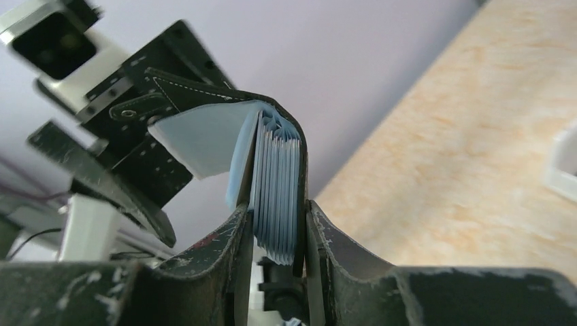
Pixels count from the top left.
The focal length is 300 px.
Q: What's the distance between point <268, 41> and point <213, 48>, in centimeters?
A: 12.0
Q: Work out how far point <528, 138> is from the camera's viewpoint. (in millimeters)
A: 443
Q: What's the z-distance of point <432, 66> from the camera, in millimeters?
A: 707
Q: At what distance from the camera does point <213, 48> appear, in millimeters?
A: 618
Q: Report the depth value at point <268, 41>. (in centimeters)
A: 64.1
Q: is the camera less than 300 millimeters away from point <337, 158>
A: No.
